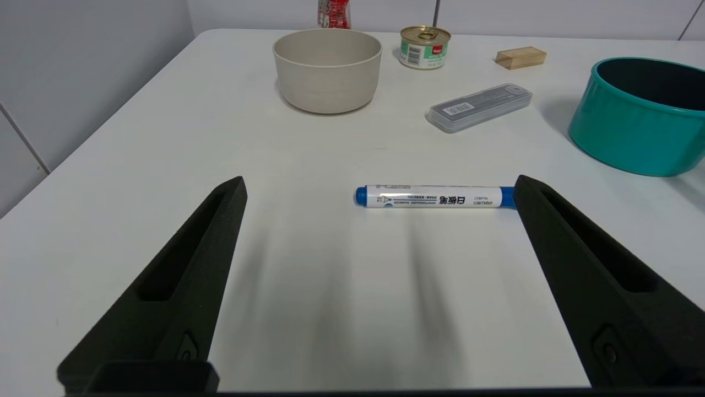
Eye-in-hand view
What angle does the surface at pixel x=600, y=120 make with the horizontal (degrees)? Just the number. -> 85
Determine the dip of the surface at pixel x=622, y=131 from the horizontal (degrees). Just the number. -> 85
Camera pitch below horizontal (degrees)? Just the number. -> 41
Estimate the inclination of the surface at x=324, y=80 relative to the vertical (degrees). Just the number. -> 12
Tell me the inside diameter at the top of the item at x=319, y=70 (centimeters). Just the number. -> 10.5
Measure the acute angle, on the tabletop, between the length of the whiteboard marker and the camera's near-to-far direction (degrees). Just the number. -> 90
